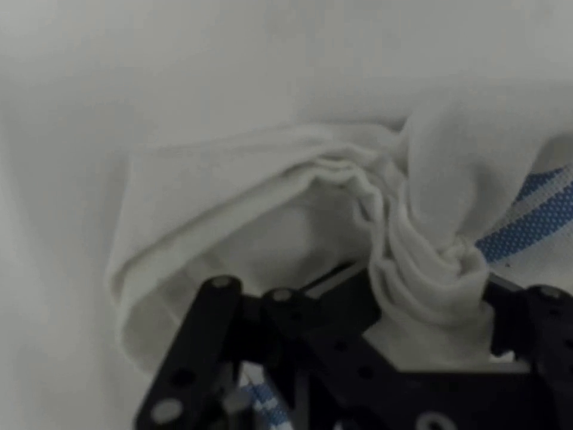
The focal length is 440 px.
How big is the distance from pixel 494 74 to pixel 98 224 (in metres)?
0.14

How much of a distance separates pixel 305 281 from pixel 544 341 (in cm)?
8.1

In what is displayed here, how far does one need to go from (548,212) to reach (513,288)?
0.115 ft

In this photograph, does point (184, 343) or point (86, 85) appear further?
point (86, 85)

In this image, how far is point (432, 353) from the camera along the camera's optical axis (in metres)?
0.14

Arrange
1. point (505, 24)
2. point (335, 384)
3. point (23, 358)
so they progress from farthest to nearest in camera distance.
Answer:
point (23, 358), point (505, 24), point (335, 384)

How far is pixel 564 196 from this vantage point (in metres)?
0.14

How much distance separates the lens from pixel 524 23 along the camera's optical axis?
0.420 ft

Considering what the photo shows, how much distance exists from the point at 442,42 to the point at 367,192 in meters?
0.05

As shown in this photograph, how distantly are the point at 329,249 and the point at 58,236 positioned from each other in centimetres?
9.5

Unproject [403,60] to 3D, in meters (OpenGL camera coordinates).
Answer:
(0.036, 0.048, -0.134)

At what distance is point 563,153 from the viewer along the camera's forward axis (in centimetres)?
13.7

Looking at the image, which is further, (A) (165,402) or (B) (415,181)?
(B) (415,181)

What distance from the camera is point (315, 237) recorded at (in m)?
0.15

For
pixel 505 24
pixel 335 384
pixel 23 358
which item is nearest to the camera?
pixel 335 384

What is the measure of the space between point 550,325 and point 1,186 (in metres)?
0.17

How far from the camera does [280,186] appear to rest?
0.14m

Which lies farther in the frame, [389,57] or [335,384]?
[389,57]

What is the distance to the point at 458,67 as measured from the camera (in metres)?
0.13

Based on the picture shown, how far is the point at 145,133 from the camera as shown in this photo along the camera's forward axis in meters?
0.15

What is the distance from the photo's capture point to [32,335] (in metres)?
0.17

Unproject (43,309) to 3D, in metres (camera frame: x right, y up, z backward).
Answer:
(-0.090, -0.036, -0.171)

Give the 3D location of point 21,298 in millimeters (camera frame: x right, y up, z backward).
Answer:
(-97, -31, -168)
